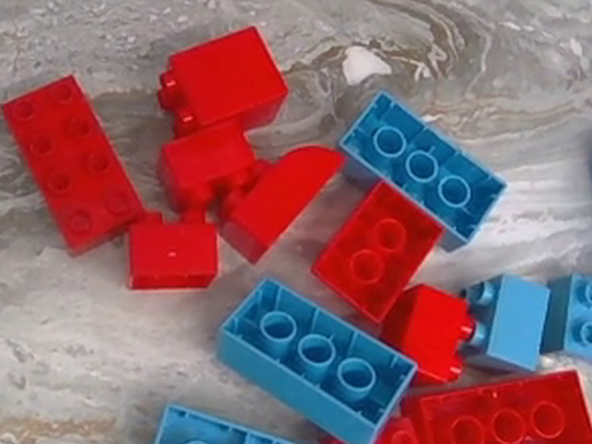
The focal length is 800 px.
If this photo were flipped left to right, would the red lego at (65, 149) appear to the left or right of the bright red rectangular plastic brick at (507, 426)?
right
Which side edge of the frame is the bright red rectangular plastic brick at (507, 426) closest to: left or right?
right
